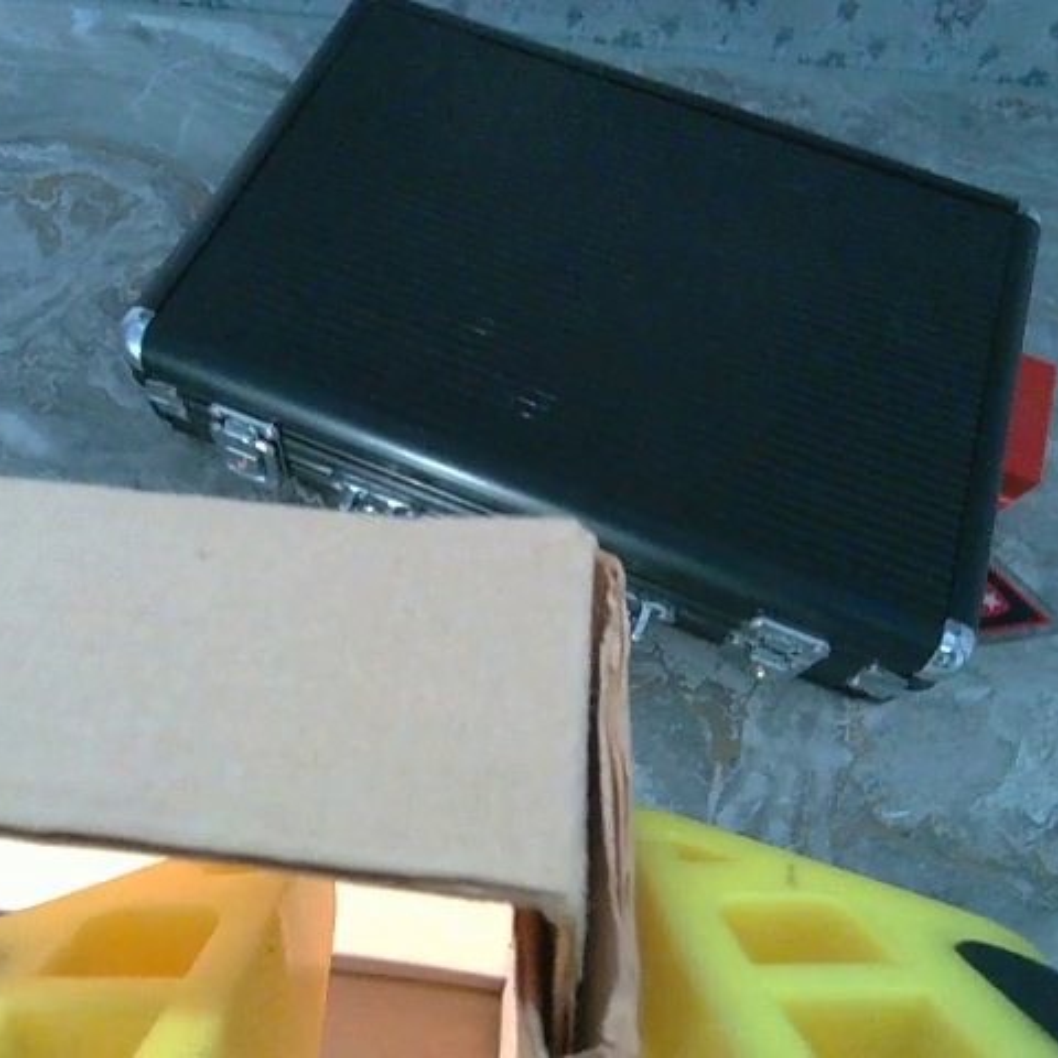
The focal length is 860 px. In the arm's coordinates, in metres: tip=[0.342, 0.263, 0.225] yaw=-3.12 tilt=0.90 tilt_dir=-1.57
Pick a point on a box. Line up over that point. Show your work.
Box: at (150, 662)
Where the gripper would land: (471, 855)
Error right in the image ≈ -0.025 m
Error up in the image ≈ 0.011 m
Image right, in the arm's axes = (cos(yaw), sin(yaw)) = (cos(-3.12), sin(-3.12)) = (-1.000, -0.022)
Image up, in the arm's axes = (-sin(yaw), cos(yaw)) = (0.022, -1.000)
Move = error right · image right + error up · image up = -0.025 · (-1.000, -0.022) + 0.011 · (0.022, -1.000) = (0.025, -0.010) m
New position = tip + move = (0.342, 0.263) + (0.025, -0.010) = (0.367, 0.253) m
Length of the move = √(0.025² + (-0.010)²) = 0.027 m
Lined up before moving (within 0.02 m)? 0.027 ≥ 0.02, so no
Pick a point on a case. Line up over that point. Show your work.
Case: at (635, 331)
Where the gripper would land: (471, 855)
Error right in the image ≈ 0.064 m
Error up in the image ≈ 0.184 m
Image right, in the arm's axes = (cos(yaw), sin(yaw)) = (cos(-3.12), sin(-3.12)) = (-1.000, -0.022)
Image up, in the arm's axes = (-sin(yaw), cos(yaw)) = (0.022, -1.000)
Move = error right · image right + error up · image up = 0.064 · (-1.000, -0.022) + 0.184 · (0.022, -1.000) = (-0.060, -0.185) m
New position = tip + move = (0.342, 0.263) + (-0.060, -0.185) = (0.282, 0.078) m
Length of the move = √((-0.060)² + (-0.185)²) = 0.194 m
Lined up before moving (within 0.02 m)? 0.194 ≥ 0.02, so no
